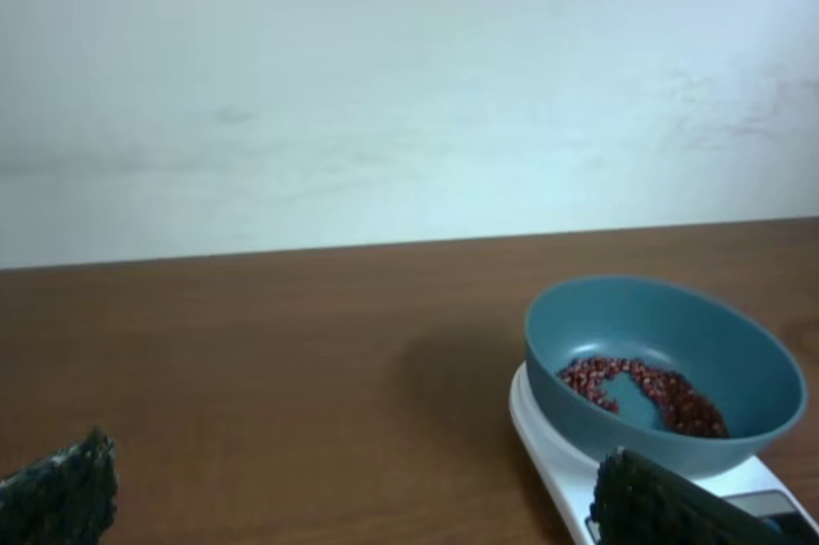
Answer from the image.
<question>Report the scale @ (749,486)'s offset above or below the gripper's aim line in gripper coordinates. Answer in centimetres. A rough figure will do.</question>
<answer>It's 20 centimetres down.</answer>
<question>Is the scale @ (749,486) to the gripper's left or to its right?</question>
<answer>Confirmed: right.</answer>
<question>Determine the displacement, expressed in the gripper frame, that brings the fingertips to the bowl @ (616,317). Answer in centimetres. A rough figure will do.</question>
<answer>The gripper should go 21 centimetres right, 14 centimetres down and 30 centimetres forward.</answer>
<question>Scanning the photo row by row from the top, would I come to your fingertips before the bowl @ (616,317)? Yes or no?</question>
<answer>No.</answer>
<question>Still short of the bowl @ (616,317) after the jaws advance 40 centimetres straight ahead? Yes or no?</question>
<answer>No</answer>
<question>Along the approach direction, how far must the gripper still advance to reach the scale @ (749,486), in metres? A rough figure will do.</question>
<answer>About 0.18 metres.</answer>
